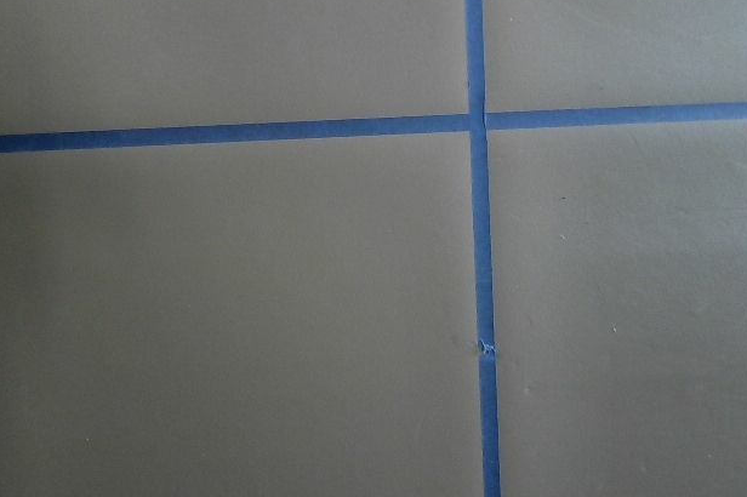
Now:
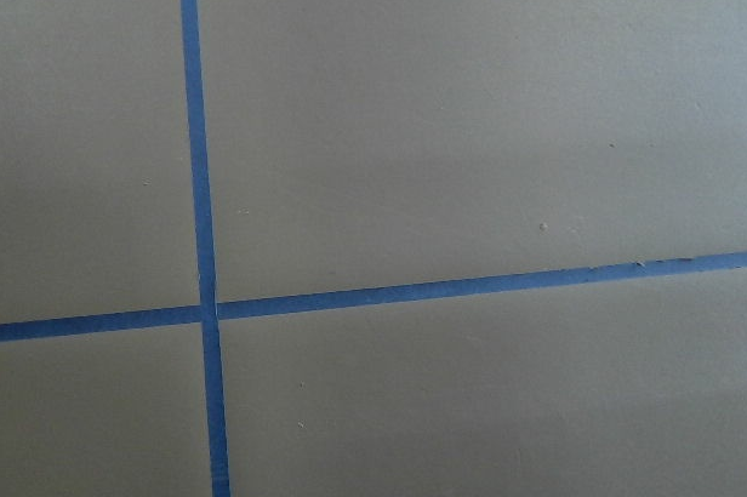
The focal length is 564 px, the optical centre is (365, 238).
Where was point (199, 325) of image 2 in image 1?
[468, 134]
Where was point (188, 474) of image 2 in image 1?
[454, 275]
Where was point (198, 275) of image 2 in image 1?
[468, 84]
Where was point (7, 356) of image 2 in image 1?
[286, 154]
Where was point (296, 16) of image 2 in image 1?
out of view
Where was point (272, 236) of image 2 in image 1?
[542, 47]
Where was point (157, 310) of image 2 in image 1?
[427, 117]
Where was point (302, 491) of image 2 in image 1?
[559, 298]
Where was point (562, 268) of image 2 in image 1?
out of view
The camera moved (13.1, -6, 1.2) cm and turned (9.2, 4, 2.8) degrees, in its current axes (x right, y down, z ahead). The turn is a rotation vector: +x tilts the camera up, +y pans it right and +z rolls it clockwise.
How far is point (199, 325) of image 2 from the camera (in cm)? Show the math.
Match in image 1: (468, 134)
Lens distortion: small
Without the rotation = (468, 134) rotated by (-9.2, -4, -2.8) degrees = (423, 222)
Shift in x = 423 - 199 = 224 px
Pixels from centre = 423 - 365 = 58 px
Depth = (focal length * move right - pixels from centre * move ahead) / shift = (564 * 13.1 - 58 * 1.2) / 224 = (7388.4 - 69.6) / 224 = 7318.8 / 224 = 32.7 cm
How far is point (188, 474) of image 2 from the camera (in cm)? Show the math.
Match in image 1: (454, 275)
Lens distortion: small
Without the rotation = (454, 275) rotated by (-9.2, -4, -2.8) degrees = (419, 363)
Shift in x = 419 - 188 = 231 px
Pixels from centre = 419 - 365 = 54 px
Depth = (focal length * move right - pixels from centre * move ahead) / shift = (564 * 13.1 - 54 * 1.2) / 231 = (7388.4 - 64.8) / 231 = 7323.6 / 231 = 31.7 cm
